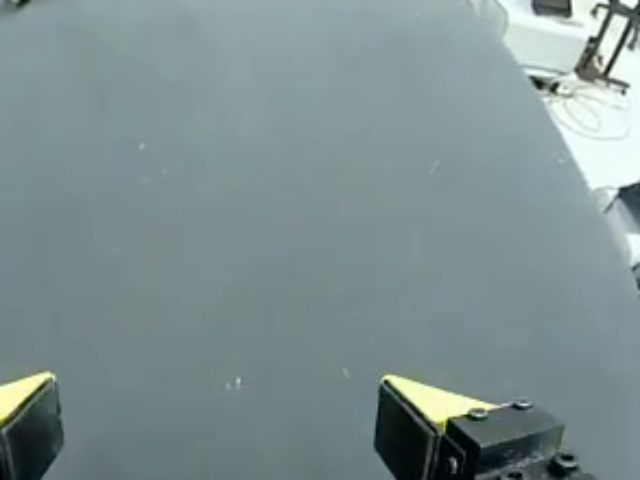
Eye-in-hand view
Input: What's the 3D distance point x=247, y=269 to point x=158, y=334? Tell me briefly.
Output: 66 millimetres or so.
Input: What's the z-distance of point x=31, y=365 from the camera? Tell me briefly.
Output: About 214 millimetres.
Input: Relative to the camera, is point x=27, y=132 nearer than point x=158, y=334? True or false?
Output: False
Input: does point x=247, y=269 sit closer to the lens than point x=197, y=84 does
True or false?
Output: True
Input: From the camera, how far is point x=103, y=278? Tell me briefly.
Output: Close to 253 millimetres.
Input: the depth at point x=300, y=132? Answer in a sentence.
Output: It's 346 millimetres away.
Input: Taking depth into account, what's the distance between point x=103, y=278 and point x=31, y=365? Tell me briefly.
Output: Around 69 millimetres, point to point.
